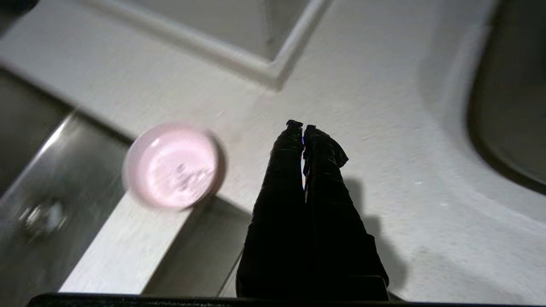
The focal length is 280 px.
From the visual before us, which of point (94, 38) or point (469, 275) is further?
point (94, 38)

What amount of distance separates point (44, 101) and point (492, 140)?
2.268 feet

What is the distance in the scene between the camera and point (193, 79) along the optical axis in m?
0.422

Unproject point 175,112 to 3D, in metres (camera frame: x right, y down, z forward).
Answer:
(-0.144, -0.066, 0.408)

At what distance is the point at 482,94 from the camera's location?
1.204 feet

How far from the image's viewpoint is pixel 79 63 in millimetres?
446

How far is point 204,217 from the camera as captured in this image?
0.375 metres

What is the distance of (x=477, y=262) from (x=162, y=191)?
0.397m

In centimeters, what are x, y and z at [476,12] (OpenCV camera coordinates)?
(29.4, -21.0, 39.7)

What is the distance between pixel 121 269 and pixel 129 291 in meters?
0.030

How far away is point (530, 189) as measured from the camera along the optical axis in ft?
1.099

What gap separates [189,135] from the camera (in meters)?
0.380

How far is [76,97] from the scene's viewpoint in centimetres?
43.0

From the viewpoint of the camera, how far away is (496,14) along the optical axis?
389 mm

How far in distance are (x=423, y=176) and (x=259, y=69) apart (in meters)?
0.263

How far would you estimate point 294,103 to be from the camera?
1.292 feet

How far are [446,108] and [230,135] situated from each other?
29.6 centimetres

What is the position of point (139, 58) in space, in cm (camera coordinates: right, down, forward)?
(-21.1, -15.6, 43.6)

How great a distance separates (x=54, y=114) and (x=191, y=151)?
311 mm

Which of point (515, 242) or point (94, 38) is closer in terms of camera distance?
point (515, 242)
